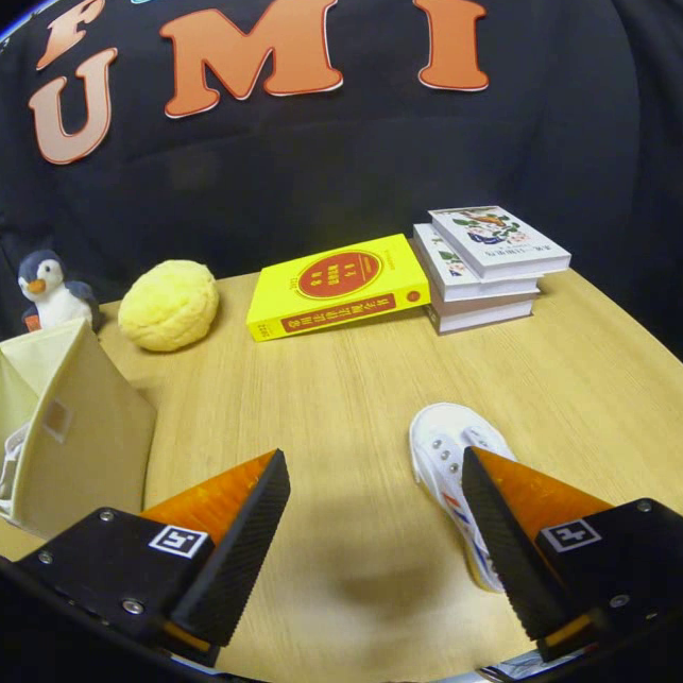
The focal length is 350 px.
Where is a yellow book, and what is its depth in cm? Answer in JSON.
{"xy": [348, 283], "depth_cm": 49.9}
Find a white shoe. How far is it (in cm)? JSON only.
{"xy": [448, 429], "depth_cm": 28.7}
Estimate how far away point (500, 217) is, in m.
0.608
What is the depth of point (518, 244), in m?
0.497
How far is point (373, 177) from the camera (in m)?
0.669
